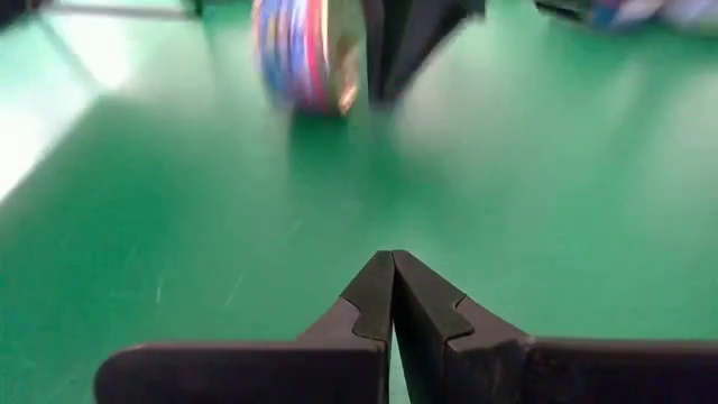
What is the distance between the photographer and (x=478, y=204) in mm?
198

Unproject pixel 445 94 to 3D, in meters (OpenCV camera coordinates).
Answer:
(0.061, -0.080, 0.262)

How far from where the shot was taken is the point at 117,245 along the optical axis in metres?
0.19

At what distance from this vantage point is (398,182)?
0.689 feet

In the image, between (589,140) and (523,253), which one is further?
(589,140)

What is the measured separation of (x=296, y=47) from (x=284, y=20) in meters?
0.01

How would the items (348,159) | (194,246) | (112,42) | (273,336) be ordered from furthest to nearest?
(112,42) > (348,159) > (194,246) > (273,336)

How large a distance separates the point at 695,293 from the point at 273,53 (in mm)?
239

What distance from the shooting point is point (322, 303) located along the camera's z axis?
0.542 feet

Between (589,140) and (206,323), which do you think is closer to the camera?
(206,323)

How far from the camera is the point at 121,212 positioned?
204 millimetres

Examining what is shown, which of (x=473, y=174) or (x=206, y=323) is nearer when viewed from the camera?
(x=206, y=323)

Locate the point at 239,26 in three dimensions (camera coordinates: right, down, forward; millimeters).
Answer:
(-116, -169, 341)

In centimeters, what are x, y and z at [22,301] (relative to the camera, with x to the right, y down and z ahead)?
(-16.1, 4.6, 17.1)

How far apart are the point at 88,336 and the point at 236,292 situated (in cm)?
6.6

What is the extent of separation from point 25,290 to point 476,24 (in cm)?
37.0

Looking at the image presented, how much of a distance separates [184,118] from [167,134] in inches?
0.70

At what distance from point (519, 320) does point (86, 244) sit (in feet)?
0.72

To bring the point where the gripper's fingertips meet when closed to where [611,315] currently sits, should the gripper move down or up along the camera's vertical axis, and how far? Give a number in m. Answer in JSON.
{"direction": "down", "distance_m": 0.029}

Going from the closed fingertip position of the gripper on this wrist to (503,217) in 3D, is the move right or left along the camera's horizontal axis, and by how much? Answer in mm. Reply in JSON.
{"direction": "right", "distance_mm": 65}

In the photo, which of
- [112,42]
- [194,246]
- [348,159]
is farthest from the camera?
[112,42]

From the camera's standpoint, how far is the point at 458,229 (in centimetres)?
18.8

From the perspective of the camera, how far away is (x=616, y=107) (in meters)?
0.25

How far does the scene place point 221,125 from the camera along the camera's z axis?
250mm

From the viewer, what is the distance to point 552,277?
0.17m

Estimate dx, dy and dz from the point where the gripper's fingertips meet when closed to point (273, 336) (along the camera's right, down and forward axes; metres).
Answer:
(-0.048, 0.037, 0.047)

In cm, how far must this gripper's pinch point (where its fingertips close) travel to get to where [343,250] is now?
7.6
